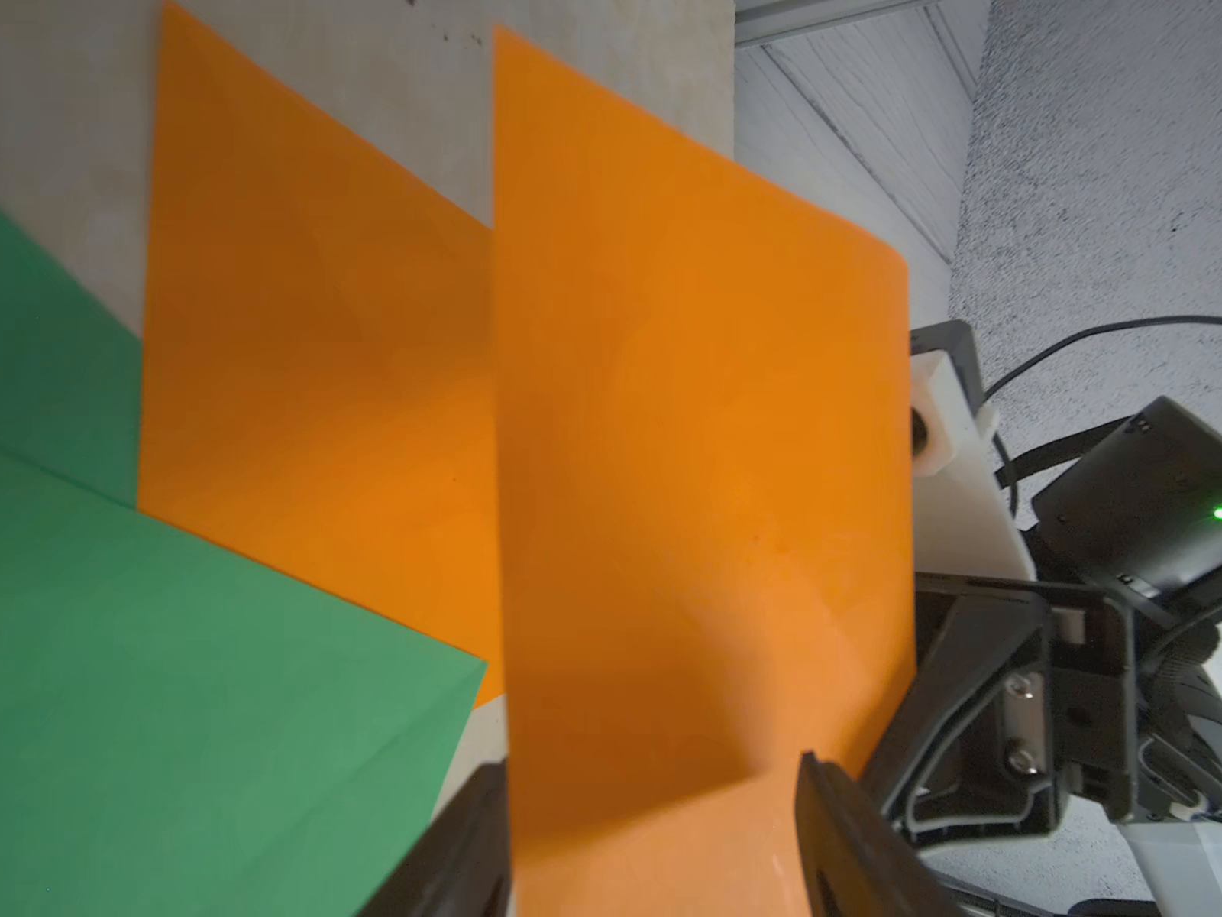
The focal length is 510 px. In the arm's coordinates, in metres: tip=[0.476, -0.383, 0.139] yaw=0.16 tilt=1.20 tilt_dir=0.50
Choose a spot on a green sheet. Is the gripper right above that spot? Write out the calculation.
Green sheet: at (176, 737)
Where the gripper would land: (252, 655)
Error right in the image ≈ -0.017 m
Error up in the image ≈ -0.011 m
Image right, in the arm's axes = (cos(yaw), sin(yaw)) = (cos(0.16), sin(0.16)) = (0.987, 0.159)
Image up, in the arm's axes = (-sin(yaw), cos(yaw)) = (-0.159, 0.987)
Move = error right * image right + error up * image up = -0.017 * (0.987, 0.159) + (-0.011) * (-0.159, 0.987) = (-0.015, -0.014) m
New position = tip + move = (0.476, -0.383) + (-0.015, -0.014) = (0.461, -0.397) m
Length of the move = sqrt((-0.015)^2 + (-0.014)^2) = 0.021 m
Lined up (within 0.02 m)? 0.021 >= 0.02, so no
